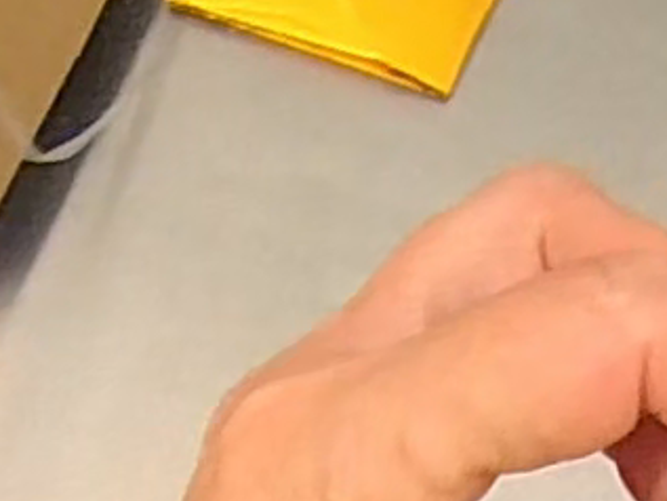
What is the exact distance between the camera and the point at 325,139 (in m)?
0.409

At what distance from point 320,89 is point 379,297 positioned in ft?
0.816

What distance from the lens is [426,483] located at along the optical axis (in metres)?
0.147

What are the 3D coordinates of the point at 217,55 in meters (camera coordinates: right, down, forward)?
(-0.038, -0.064, 0.429)

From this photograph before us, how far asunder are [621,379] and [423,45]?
29.2 centimetres

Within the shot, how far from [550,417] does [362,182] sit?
25.6 cm

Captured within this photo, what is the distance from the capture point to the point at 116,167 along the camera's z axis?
0.420 metres

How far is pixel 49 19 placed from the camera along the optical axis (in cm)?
38.5

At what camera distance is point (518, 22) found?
0.435 m

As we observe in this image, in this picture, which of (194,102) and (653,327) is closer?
(653,327)

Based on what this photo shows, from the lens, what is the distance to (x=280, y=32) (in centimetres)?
42.8

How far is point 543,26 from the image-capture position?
1.427ft

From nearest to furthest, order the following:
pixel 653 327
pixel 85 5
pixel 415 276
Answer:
pixel 653 327, pixel 415 276, pixel 85 5

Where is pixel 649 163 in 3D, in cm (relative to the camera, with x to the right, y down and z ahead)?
(10.0, -2.7, 41.0)

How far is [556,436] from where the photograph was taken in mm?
149

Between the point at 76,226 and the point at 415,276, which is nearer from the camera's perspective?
the point at 415,276

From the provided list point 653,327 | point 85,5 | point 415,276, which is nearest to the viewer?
point 653,327

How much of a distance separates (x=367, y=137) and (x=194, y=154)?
56mm

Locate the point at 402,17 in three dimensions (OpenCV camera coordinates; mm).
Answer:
(23, -76, 431)

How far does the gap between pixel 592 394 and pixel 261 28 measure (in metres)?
0.301

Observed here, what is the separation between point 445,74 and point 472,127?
0.071ft

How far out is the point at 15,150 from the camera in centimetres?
36.9

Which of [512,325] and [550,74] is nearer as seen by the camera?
[512,325]
